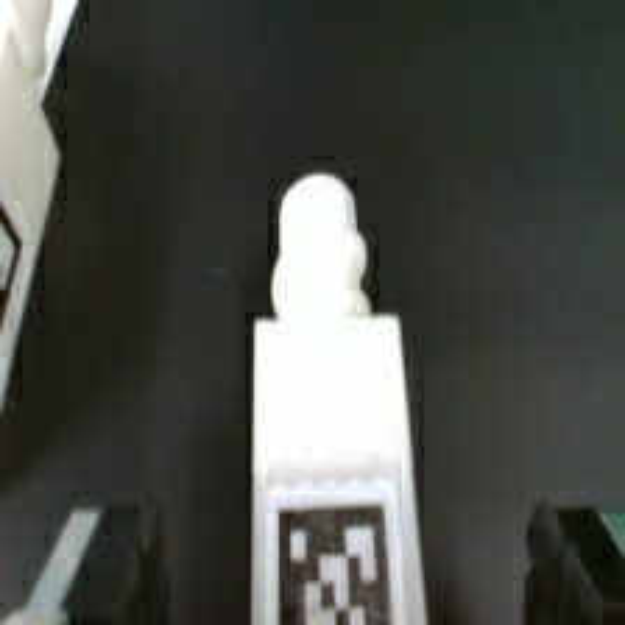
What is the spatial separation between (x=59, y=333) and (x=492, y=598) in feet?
0.387

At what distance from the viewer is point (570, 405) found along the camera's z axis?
123 mm

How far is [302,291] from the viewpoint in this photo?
0.099 meters

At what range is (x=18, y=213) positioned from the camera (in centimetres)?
11.4

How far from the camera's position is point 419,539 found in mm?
110

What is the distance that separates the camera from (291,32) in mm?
155

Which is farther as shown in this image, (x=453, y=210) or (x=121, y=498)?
(x=453, y=210)

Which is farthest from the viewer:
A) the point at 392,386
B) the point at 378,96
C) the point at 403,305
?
the point at 378,96

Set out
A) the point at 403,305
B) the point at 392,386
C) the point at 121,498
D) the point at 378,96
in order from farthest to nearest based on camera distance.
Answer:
the point at 378,96 → the point at 403,305 → the point at 121,498 → the point at 392,386

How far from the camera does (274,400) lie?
0.086 m

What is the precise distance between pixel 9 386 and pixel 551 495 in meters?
0.141

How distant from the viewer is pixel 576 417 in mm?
122

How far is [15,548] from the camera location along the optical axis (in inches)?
4.07

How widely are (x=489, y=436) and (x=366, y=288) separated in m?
0.040

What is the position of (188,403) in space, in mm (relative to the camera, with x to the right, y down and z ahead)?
(-34, 14, 116)

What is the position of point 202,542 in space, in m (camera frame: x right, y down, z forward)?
(-0.028, 0.032, 0.107)

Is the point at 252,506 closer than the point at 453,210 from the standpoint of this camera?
Yes

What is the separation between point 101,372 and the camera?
0.116 m

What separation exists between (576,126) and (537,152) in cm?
1.7

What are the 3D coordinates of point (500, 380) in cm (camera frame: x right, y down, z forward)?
(5.2, 1.2, 12.4)

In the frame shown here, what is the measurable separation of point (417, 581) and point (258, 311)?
6.4cm

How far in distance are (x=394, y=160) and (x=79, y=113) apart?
0.330 ft

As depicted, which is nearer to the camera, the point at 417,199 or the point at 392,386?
the point at 392,386
